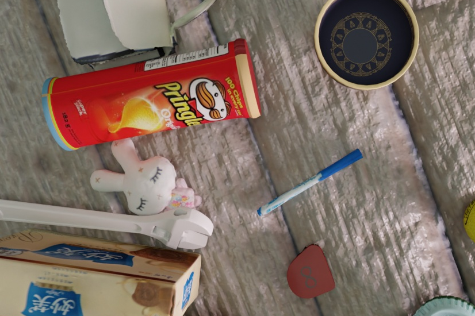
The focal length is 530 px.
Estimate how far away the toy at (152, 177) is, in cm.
60.4
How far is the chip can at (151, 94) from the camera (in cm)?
57.5
